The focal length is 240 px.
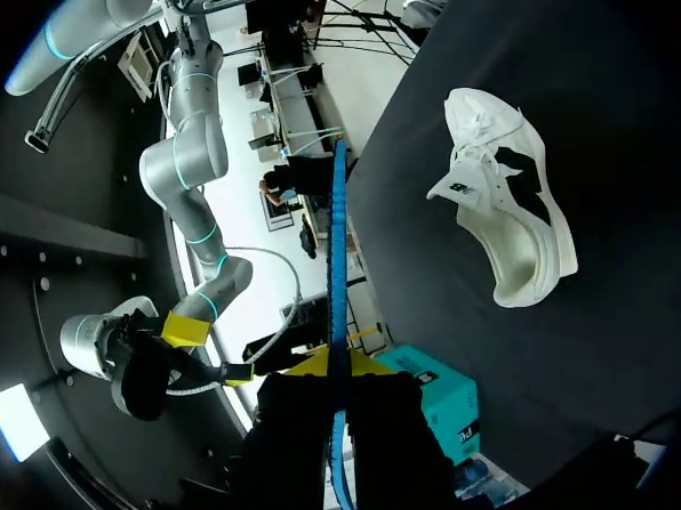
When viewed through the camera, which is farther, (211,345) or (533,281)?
(211,345)

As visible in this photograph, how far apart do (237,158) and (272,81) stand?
1.437 m

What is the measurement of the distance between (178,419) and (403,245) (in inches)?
139.44

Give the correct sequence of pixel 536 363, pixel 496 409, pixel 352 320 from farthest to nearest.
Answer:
1. pixel 352 320
2. pixel 496 409
3. pixel 536 363

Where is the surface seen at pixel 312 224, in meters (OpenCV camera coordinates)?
(-0.323, -0.357, 2.764)

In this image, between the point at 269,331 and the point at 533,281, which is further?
the point at 269,331

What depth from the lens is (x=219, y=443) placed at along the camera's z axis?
2.435 metres

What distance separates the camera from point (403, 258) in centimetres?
68.2

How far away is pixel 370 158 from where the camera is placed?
0.673m

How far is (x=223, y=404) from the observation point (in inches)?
100.10

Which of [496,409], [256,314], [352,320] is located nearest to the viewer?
[496,409]

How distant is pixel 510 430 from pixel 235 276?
2.656ft

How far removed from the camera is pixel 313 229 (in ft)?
9.063

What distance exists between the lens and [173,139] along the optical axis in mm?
339

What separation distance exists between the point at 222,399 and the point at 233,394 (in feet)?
0.649

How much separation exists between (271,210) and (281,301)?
1272 mm

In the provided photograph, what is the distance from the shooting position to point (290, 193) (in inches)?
96.74

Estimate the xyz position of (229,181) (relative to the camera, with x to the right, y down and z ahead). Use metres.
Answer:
(-1.654, -1.091, 3.206)

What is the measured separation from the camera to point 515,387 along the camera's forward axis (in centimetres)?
31.6

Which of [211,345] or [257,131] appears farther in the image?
[257,131]

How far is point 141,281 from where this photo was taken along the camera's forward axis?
246.5 centimetres

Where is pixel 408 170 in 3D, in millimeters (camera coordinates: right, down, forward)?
(155, -193, 512)

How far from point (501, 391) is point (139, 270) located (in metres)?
3.753
